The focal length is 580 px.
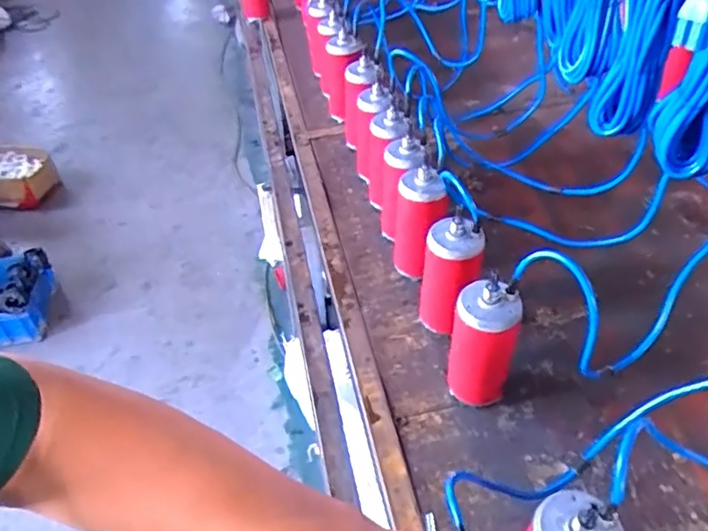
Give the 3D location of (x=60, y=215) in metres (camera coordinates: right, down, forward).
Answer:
(-1.177, -0.199, 2.334)

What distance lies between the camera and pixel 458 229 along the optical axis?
75.8 centimetres

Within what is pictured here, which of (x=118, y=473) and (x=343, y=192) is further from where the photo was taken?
(x=343, y=192)

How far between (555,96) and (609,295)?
1.219 feet

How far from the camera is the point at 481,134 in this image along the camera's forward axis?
3.641ft

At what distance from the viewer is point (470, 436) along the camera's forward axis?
73.6 cm

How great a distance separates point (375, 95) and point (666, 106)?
536 millimetres

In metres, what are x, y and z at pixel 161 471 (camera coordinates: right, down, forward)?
(-0.128, 0.138, 0.388)

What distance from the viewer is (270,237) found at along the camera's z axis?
193.9cm

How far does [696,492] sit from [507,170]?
1.856ft

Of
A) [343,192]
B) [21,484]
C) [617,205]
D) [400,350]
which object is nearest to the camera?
[21,484]

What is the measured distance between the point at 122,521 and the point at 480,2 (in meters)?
0.988

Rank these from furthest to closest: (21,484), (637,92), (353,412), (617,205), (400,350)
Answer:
(353,412)
(617,205)
(400,350)
(637,92)
(21,484)

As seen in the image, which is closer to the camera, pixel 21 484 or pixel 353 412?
pixel 21 484

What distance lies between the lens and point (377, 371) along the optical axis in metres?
0.821

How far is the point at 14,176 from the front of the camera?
2.336 metres

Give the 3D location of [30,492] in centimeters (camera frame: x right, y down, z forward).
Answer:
(-20.3, 14.2, 36.5)

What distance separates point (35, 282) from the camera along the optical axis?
191.2 centimetres

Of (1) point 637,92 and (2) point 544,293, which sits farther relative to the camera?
(2) point 544,293

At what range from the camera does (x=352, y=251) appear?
1.006 m

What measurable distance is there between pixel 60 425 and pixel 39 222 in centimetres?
226.2

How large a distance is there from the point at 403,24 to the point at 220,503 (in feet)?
4.431

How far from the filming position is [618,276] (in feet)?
2.933
